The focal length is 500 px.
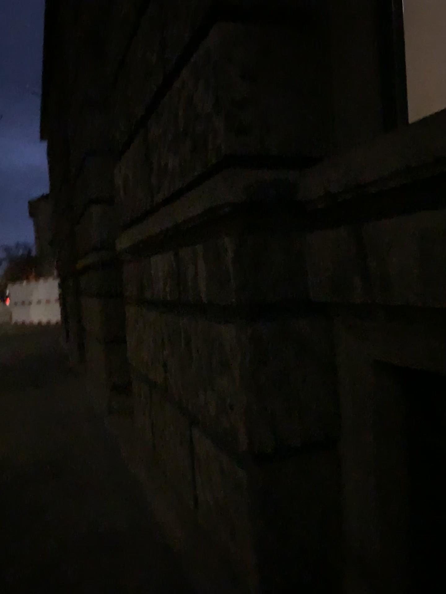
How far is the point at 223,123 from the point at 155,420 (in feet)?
6.24

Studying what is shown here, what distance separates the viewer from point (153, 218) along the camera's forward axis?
251 centimetres

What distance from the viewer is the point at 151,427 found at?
3088 mm

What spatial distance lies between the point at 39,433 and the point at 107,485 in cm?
157

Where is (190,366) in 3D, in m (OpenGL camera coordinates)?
(-0.14, -0.33, -2.16)

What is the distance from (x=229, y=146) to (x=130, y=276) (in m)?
2.02

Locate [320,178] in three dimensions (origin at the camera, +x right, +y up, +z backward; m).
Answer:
(0.32, 0.36, -1.62)

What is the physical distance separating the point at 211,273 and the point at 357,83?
2.86 ft

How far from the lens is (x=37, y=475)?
3.66m

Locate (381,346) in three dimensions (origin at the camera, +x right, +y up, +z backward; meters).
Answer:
(0.49, -0.17, -1.54)

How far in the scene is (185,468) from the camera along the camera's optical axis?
2420mm

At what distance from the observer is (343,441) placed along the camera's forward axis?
1.79 m

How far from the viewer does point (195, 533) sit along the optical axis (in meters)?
2.42

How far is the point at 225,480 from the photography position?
1885mm

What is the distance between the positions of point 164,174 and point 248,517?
153 cm

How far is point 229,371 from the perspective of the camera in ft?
5.71

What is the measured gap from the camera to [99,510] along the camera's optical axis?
3.07 metres
